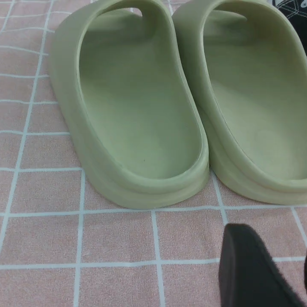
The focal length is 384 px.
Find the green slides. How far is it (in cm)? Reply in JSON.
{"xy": [134, 118], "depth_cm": 29.8}
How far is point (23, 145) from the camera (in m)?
0.297
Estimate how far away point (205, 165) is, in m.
0.252
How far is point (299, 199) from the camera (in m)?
0.254
